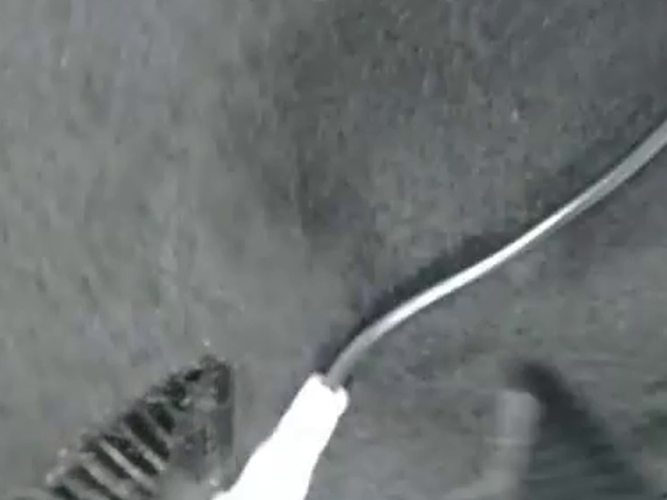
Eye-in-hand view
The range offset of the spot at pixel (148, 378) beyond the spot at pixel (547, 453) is 4.3 cm.
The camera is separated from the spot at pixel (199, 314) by 14.1 cm.
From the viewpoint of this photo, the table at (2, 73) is 12.7 cm away.
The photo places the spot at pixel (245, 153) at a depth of 12.9 cm.
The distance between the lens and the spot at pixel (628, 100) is 12.4 cm.
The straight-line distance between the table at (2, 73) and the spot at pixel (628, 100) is 9.7 cm.
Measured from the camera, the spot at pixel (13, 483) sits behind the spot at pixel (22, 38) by 3.3 cm.
